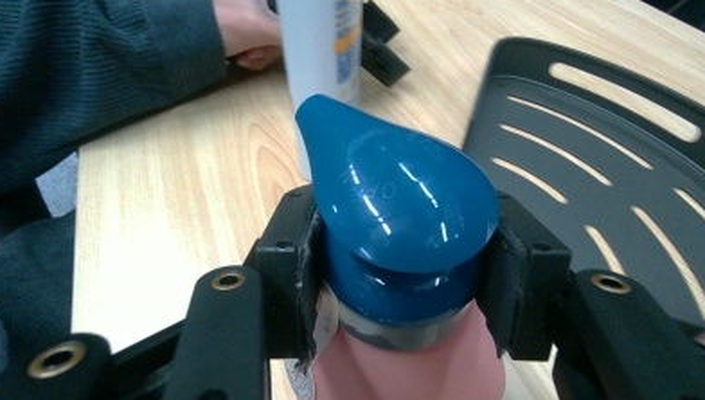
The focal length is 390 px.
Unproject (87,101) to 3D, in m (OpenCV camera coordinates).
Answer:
(-0.187, -0.069, 0.274)

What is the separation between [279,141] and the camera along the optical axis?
29.5cm

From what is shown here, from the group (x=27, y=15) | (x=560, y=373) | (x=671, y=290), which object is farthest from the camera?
(x=27, y=15)

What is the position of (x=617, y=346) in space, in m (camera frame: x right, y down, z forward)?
(0.038, 0.021, 0.055)

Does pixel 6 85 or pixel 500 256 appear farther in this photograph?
pixel 6 85

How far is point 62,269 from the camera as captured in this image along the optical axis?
0.892 feet

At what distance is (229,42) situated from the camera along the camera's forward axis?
30.0 centimetres

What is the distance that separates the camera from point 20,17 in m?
0.25

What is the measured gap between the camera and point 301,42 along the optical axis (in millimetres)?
193

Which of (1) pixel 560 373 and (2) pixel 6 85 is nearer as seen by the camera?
(1) pixel 560 373

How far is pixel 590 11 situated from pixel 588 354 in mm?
496

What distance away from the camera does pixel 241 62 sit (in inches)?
13.00

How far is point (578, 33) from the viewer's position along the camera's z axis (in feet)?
1.32

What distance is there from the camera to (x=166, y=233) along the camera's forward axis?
24.3 cm

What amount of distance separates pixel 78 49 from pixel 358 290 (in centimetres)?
29.0

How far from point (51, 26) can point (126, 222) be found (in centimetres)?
13.9

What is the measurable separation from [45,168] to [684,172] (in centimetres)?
47.2
